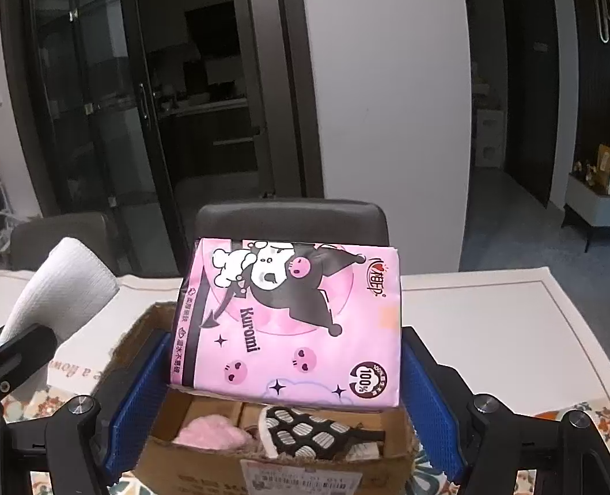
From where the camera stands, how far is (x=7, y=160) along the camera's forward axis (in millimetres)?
1432

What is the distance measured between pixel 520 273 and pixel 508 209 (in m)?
2.160

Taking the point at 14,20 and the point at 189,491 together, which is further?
the point at 14,20

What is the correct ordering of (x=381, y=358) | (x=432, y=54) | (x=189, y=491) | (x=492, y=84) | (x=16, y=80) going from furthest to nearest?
1. (x=492, y=84)
2. (x=16, y=80)
3. (x=432, y=54)
4. (x=189, y=491)
5. (x=381, y=358)

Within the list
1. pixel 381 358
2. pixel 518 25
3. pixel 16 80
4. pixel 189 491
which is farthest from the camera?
pixel 518 25

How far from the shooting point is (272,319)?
10.7 cm

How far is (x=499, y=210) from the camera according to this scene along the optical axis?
2339 millimetres

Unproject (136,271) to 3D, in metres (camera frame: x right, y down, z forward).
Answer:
(-0.950, 0.141, 1.854)

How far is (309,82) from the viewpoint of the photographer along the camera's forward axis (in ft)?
3.843

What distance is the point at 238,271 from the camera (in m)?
0.115

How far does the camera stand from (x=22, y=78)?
4.113 feet

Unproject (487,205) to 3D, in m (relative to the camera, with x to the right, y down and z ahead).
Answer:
(1.381, -0.303, 2.419)

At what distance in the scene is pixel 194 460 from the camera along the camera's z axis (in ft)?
0.629

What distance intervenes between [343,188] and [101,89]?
1.206 m

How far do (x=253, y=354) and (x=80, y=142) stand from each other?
186.9 cm

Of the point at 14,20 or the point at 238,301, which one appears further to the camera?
the point at 14,20

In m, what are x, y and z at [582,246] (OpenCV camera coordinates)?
(1.803, 0.010, 1.788)

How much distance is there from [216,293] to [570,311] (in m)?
0.552

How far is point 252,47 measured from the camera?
133.5 cm

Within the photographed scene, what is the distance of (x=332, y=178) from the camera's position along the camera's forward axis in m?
1.348

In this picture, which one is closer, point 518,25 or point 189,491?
point 189,491

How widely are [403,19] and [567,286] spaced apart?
5.040 ft

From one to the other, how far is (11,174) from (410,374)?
2228 mm
